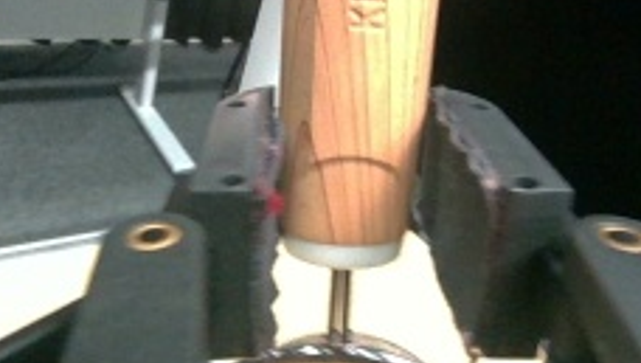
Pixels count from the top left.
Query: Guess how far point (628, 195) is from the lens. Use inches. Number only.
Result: 45.3
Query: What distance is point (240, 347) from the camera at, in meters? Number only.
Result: 0.082
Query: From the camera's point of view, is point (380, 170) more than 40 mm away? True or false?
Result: true
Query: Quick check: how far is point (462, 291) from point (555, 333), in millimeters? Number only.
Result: 13
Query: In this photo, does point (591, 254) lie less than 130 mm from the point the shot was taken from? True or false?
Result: true
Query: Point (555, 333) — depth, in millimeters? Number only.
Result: 77
